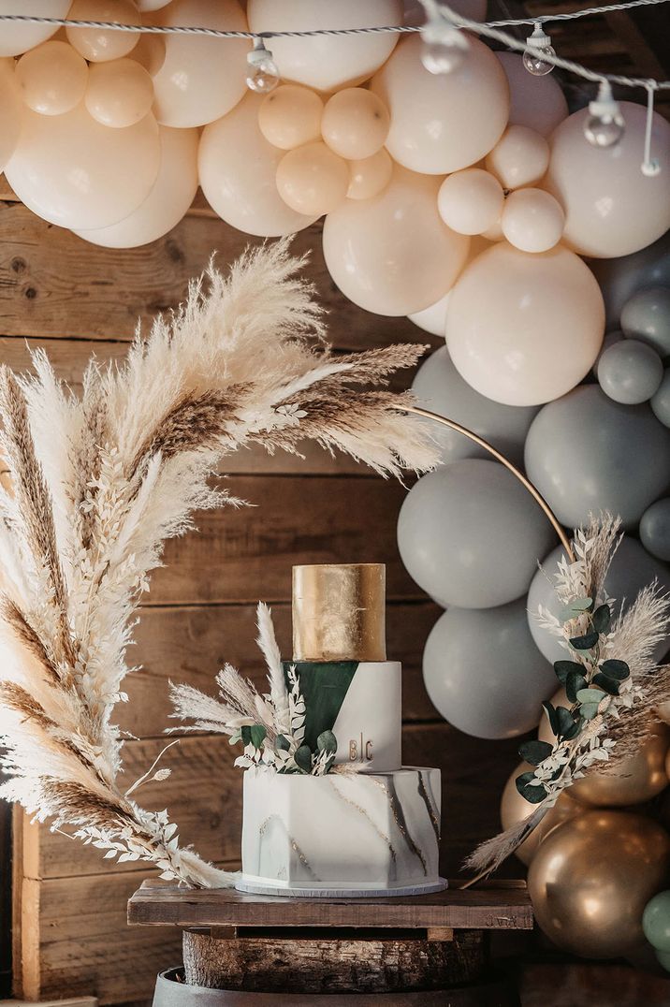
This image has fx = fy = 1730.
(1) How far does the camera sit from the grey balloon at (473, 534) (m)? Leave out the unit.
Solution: 3.03
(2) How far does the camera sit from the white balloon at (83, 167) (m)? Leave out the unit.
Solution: 2.67
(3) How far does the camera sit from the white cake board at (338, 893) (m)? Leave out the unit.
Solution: 2.70
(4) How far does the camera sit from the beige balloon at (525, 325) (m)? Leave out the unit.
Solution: 2.87
